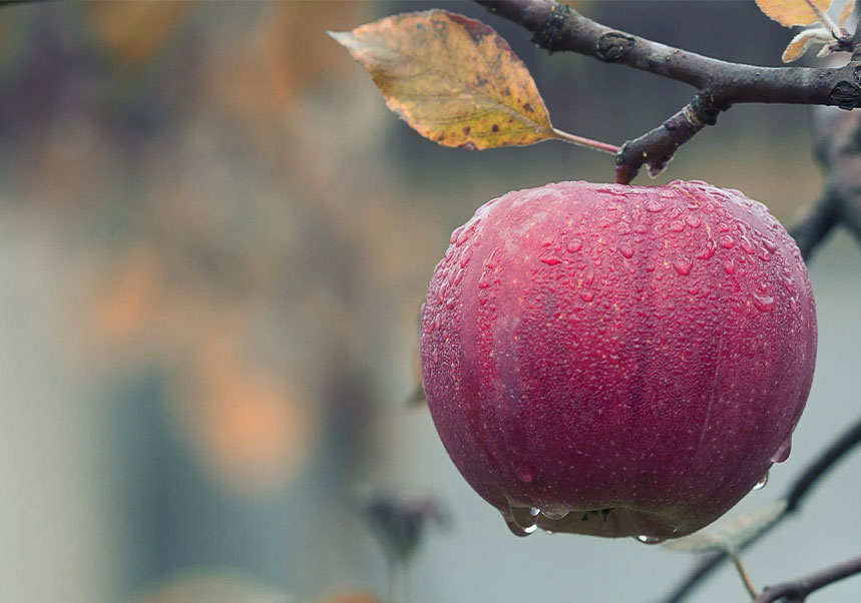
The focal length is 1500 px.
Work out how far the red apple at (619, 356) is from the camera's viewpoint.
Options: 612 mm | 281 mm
281 mm

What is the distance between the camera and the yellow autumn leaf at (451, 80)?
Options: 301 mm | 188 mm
301 mm

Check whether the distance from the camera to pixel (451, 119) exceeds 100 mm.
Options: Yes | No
Yes

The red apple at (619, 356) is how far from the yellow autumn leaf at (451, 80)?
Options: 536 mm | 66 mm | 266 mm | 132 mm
66 mm

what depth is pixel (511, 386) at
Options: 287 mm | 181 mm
287 mm

